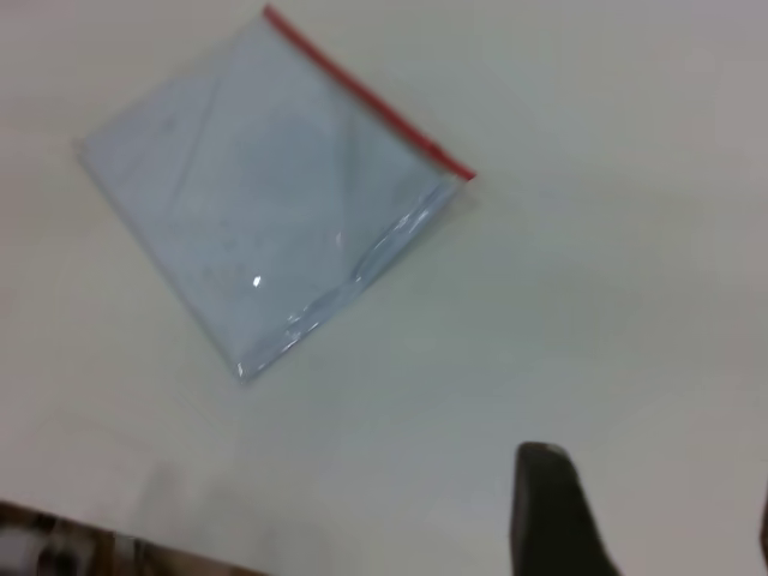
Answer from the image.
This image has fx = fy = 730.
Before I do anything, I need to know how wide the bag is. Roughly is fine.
23 cm
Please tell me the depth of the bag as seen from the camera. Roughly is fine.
62 cm
